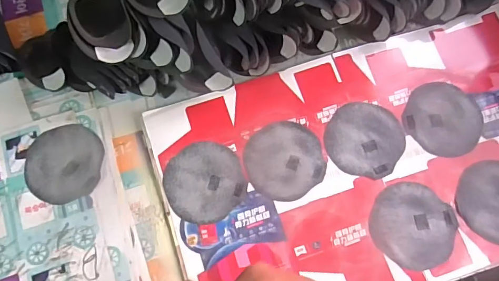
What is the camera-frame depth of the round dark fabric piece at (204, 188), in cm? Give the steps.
Opposite edges: (162, 182), (246, 182)
Physical span across the line of sight ~ 15.5 cm
Span in the image = 246 - 162 = 84 px
Focal length ~ 400 px
Depth = focal length * physical span / span in the image = 400 * 15.5 / 84 = 73.8 cm
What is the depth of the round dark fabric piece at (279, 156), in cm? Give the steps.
Opposite edges: (243, 161), (325, 161)
Physical span across the line of sight ~ 15.4 cm
Span in the image = 325 - 243 = 82 px
Depth = focal length * physical span / span in the image = 400 * 15.4 / 82 = 75.1 cm
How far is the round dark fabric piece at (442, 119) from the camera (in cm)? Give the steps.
Opposite edges: (401, 120), (483, 120)
Physical span across the line of sight ~ 15.7 cm
Span in the image = 483 - 401 = 82 px
Depth = focal length * physical span / span in the image = 400 * 15.7 / 82 = 76.6 cm
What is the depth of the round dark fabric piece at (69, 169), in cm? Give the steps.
Opposite edges: (64, 125), (64, 204)
Physical span across the line of sight ~ 14.8 cm
Span in the image = 204 - 125 = 79 px
Depth = focal length * physical span / span in the image = 400 * 14.8 / 79 = 74.9 cm
